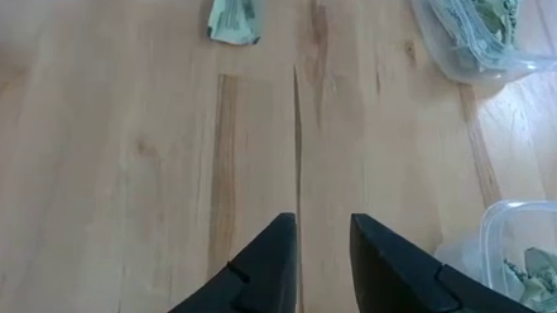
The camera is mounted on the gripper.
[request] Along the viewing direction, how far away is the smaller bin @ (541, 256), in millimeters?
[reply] Its depth is about 196 mm.
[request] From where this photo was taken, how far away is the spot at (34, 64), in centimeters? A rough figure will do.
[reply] Depth: 20 cm.
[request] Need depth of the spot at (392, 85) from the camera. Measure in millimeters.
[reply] Roughly 260 mm from the viewpoint.
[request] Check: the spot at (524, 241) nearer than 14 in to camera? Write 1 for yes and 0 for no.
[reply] 1
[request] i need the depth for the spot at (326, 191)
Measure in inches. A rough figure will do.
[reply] Looks like 9 in.
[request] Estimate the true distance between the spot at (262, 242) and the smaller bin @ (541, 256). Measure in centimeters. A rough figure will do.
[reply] Straight line: 18 cm.
